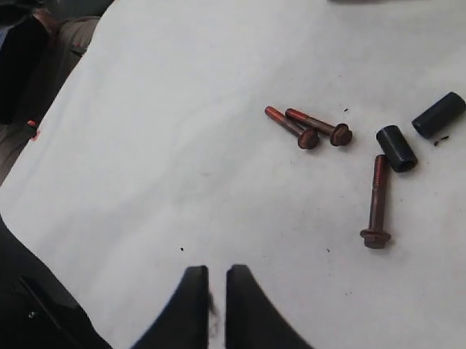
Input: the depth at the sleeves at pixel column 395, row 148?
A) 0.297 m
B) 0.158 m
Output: A) 0.297 m
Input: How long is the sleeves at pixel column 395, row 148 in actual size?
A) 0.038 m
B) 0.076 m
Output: A) 0.038 m
